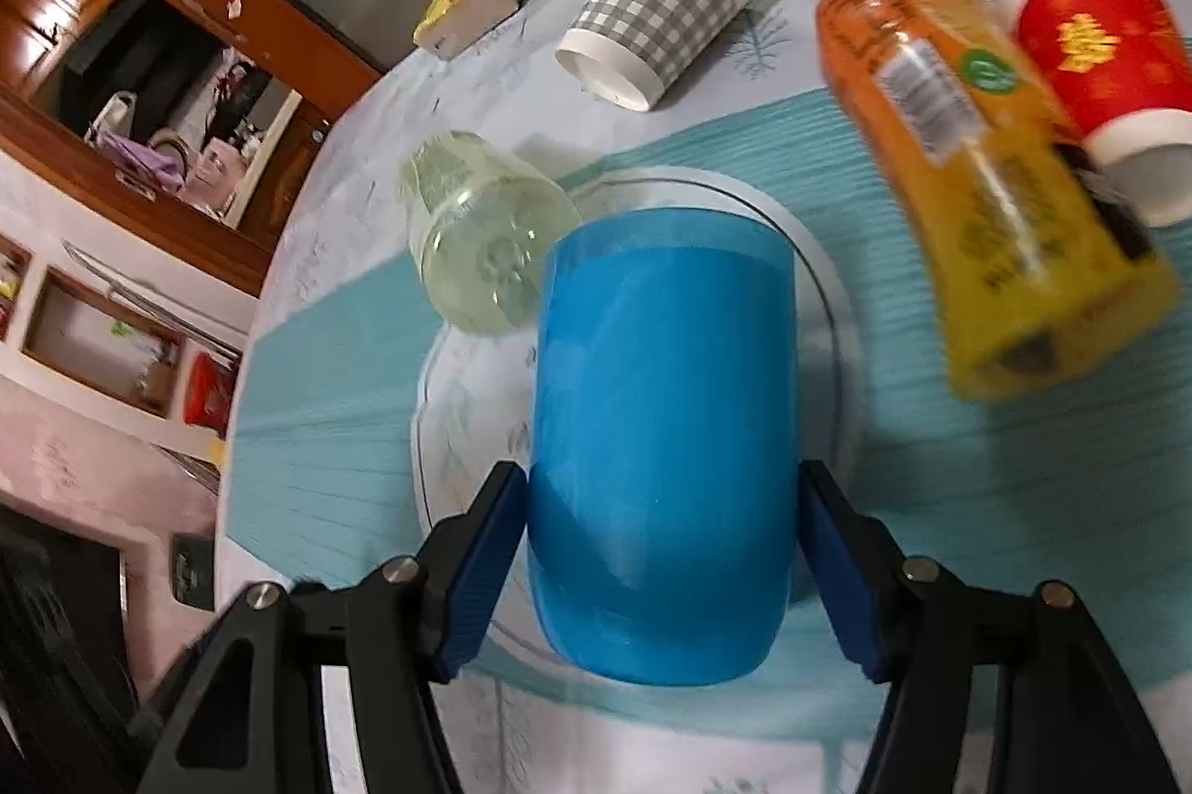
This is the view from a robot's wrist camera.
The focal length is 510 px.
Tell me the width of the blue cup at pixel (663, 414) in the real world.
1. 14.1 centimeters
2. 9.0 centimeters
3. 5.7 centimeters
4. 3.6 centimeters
3.

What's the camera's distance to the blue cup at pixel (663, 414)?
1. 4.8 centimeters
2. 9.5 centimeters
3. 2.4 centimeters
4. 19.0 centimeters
2.

